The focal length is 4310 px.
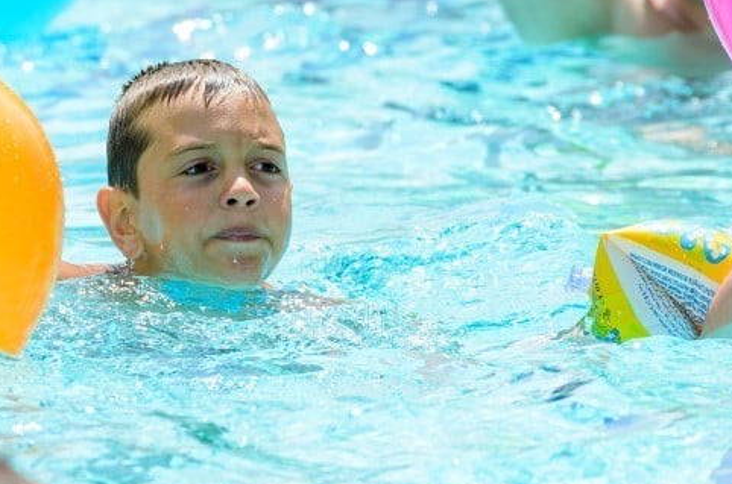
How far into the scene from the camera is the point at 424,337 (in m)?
8.89

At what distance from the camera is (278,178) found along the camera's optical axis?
30.2 ft

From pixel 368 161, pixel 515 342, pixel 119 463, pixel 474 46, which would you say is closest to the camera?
pixel 119 463

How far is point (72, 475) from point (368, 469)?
19.4 inches

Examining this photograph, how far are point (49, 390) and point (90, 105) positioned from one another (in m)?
6.12

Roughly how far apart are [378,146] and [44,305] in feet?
16.4

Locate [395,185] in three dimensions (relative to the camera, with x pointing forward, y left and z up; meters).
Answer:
(12.22, -0.08, 0.16)

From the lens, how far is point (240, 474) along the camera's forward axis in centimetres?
713

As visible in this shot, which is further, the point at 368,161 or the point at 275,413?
the point at 368,161

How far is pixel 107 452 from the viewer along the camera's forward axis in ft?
23.7

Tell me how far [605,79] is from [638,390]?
20.9 feet

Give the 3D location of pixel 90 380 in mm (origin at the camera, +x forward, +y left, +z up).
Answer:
(8032, 514, -258)

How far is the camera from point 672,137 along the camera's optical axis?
508 inches

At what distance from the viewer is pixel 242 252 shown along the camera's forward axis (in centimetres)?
904

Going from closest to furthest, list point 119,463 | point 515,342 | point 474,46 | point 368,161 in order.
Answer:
point 119,463 < point 515,342 < point 368,161 < point 474,46

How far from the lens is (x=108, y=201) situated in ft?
31.3

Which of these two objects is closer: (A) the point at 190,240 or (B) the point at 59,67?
(A) the point at 190,240

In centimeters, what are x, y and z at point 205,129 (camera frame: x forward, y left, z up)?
(912, 34, 24)

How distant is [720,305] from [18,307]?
1421 mm

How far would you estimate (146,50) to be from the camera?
1534 cm

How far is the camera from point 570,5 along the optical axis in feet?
45.9

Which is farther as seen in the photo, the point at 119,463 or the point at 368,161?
the point at 368,161

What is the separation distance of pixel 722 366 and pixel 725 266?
33 centimetres
